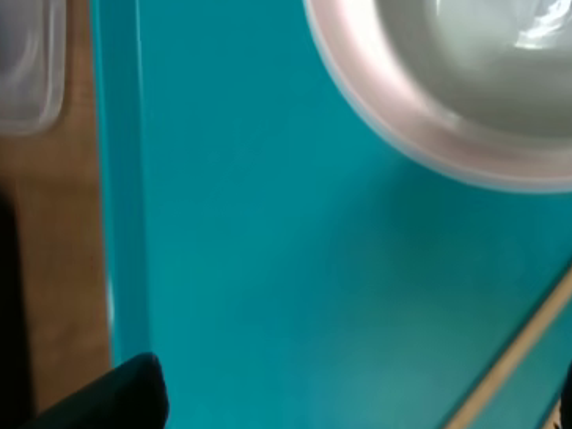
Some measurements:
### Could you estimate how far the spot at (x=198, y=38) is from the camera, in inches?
10.0 inches

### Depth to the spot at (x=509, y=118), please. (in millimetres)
178 millimetres

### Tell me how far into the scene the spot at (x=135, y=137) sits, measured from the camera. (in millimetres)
279 millimetres

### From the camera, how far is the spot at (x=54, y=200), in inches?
12.3 inches

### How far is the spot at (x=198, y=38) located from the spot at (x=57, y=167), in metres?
0.117 metres

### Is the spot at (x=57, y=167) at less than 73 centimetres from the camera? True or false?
true

